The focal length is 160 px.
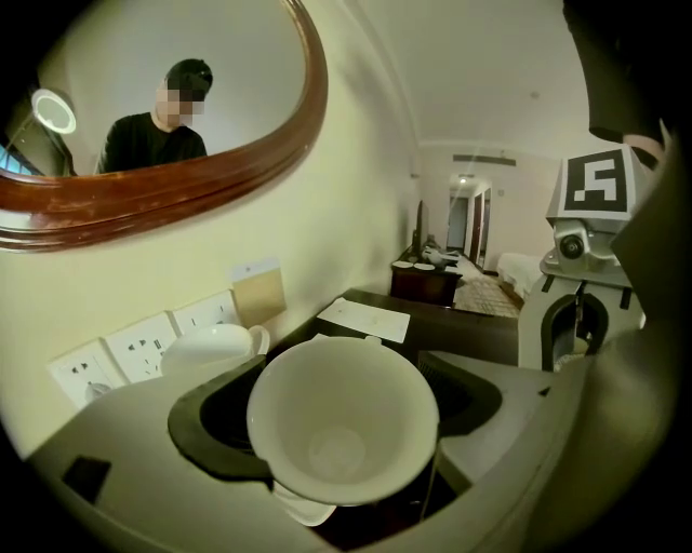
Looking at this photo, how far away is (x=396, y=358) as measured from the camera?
0.098 metres

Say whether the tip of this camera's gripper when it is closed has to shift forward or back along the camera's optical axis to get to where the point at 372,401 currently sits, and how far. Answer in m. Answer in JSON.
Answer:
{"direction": "back", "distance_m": 0.030}

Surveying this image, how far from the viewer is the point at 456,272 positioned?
95.1cm

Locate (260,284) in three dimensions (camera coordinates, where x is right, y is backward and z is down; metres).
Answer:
(-0.146, -0.272, 0.019)

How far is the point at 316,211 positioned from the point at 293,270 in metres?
0.158

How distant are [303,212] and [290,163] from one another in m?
0.107

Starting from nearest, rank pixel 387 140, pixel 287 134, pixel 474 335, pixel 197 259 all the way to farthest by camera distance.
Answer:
pixel 197 259, pixel 287 134, pixel 474 335, pixel 387 140

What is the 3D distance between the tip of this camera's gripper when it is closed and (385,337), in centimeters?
24.5

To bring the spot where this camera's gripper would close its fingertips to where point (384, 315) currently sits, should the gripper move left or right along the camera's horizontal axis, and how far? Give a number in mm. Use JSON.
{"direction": "right", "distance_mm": 101}

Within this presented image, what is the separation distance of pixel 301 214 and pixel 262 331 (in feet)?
0.845

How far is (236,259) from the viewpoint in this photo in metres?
0.229

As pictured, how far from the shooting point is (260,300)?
0.274m

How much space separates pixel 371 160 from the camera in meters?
0.648

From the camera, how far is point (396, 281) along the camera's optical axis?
118.7 centimetres

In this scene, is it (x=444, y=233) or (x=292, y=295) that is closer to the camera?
(x=292, y=295)

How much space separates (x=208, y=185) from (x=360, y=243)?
0.537 metres

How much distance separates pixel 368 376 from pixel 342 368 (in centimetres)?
1.8

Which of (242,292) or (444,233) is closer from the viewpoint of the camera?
(242,292)

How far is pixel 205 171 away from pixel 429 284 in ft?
3.974

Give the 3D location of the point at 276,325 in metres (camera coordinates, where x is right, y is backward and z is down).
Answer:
(-0.134, -0.311, 0.106)

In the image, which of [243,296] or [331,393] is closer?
[331,393]

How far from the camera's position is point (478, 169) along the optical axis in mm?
2645

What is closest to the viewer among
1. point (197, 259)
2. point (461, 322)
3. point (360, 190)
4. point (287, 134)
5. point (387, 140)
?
point (197, 259)

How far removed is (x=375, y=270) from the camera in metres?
0.844

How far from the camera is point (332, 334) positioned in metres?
0.341

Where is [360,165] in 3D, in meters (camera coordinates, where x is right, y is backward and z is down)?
(0.072, -0.561, -0.420)

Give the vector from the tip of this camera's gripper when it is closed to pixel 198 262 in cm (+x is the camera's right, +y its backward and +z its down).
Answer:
(-20.2, -6.8, -6.8)
